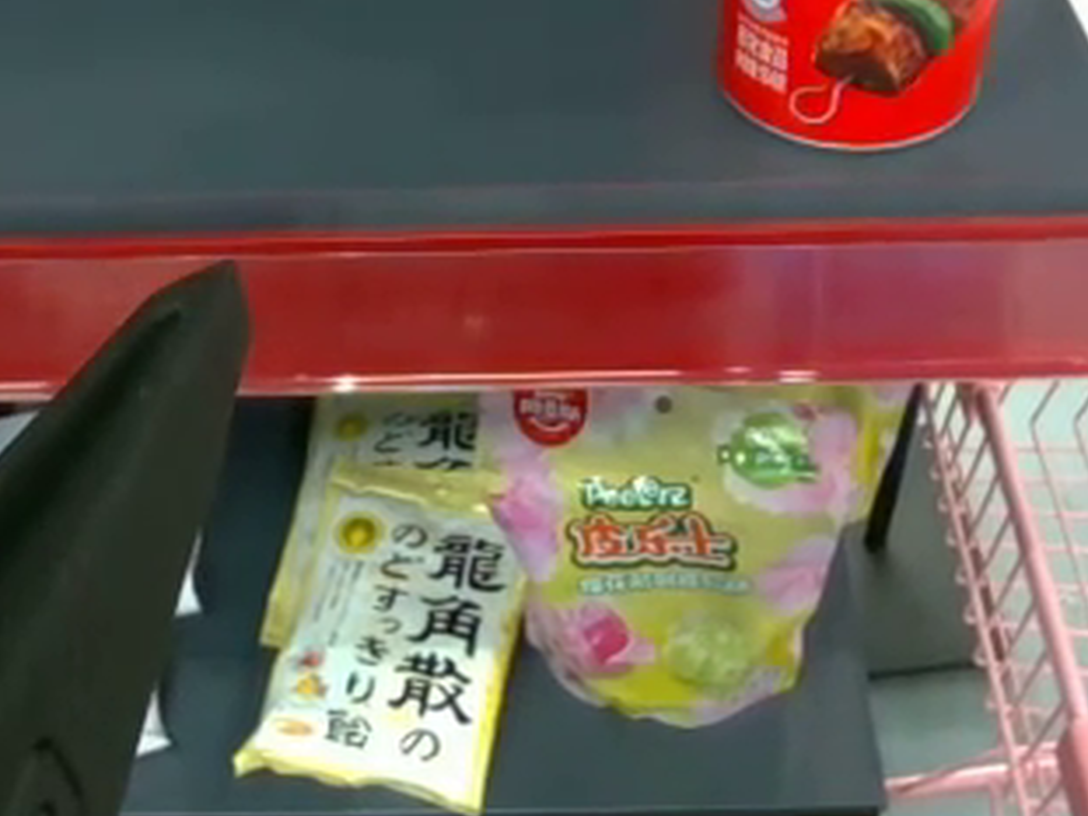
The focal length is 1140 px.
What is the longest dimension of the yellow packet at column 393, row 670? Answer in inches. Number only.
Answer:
7.2
